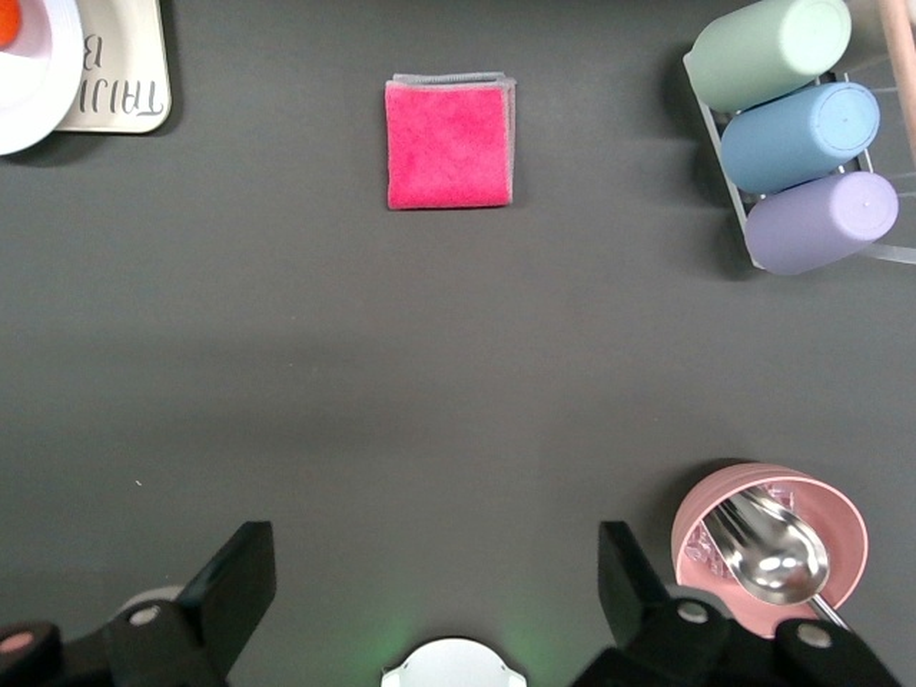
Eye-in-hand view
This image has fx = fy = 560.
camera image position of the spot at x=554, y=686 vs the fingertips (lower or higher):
lower
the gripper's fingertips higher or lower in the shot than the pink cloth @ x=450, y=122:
lower
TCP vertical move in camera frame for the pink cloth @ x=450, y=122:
up
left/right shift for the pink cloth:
right 0.1 inches
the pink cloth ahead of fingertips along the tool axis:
14.9 inches
